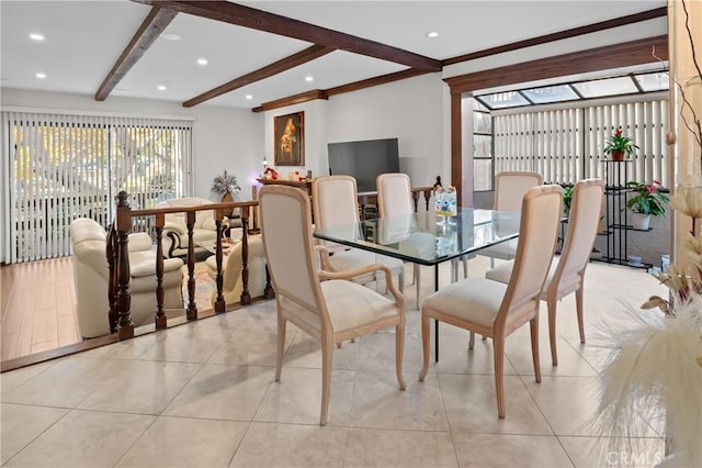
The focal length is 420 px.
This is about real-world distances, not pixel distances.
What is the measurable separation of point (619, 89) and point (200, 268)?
253 inches

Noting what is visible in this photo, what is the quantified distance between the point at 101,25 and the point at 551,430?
185 inches

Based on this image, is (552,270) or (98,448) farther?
(552,270)

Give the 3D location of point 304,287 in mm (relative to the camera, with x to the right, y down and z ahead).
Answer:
(-213, 243, 1930)

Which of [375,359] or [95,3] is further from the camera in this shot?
[95,3]

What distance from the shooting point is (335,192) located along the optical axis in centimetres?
345

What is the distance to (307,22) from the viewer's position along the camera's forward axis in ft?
12.5

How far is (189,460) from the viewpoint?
1638 millimetres

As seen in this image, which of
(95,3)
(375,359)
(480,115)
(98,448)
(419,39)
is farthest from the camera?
(480,115)

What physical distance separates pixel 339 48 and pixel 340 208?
181 centimetres

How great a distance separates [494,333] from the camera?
6.34ft

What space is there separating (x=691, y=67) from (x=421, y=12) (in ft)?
10.4

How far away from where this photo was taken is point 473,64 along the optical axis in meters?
4.91

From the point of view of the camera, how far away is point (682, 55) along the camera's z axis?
32.6 inches

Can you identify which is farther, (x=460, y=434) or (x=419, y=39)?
(x=419, y=39)

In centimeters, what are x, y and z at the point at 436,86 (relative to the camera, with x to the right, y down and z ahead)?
(108, -188, 538)

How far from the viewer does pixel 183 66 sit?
5441 mm

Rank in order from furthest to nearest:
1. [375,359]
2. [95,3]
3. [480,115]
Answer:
[480,115], [95,3], [375,359]

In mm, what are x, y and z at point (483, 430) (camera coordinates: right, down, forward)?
(569, 843, 1818)

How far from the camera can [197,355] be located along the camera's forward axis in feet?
8.36

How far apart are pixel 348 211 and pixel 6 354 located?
2895mm

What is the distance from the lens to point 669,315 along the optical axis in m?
0.66

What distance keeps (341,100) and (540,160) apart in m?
3.39
